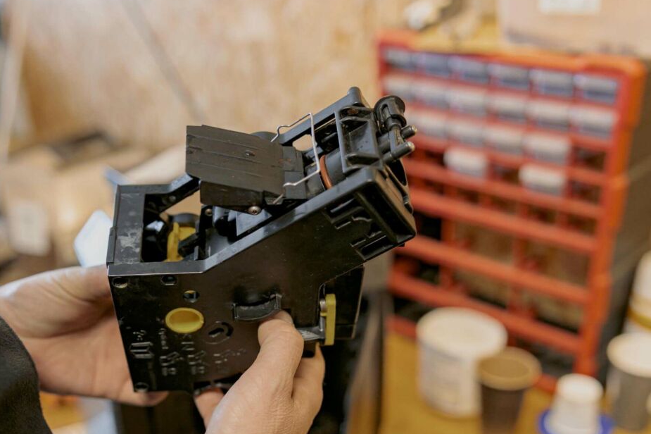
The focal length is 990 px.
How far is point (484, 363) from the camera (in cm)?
114.4
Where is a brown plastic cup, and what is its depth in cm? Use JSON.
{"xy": [504, 389], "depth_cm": 108.7}
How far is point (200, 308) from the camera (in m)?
0.660
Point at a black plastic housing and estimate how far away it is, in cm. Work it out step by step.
Pixel: (258, 239)
Edges: (123, 341), (412, 129)
Span in the image = √((412 − 123)² + (341 − 129)²) = 358 px
True span ≈ 23.2 cm
Distance from the camera = focal length × true span / span in the image = 990 × 23.2 / 358 = 64.2 cm
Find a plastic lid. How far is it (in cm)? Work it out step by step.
Pixel: (461, 332)
Edges: (417, 327), (504, 339)
Span in the image = √((504 − 417)² + (339 − 327)²) = 88 px
True span ≈ 10.8 cm
Distance from the camera = focal length × true span / span in the image = 990 × 10.8 / 88 = 121.5 cm
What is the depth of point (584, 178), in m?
1.054
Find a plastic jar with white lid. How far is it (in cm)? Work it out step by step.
Pixel: (455, 357)
Edges: (443, 412), (465, 310)
Span in the image = √((465 − 443)² + (412 − 310)²) = 104 px
True span ≈ 12.5 cm
Distance from the camera = focal length × true span / span in the image = 990 × 12.5 / 104 = 119.0 cm
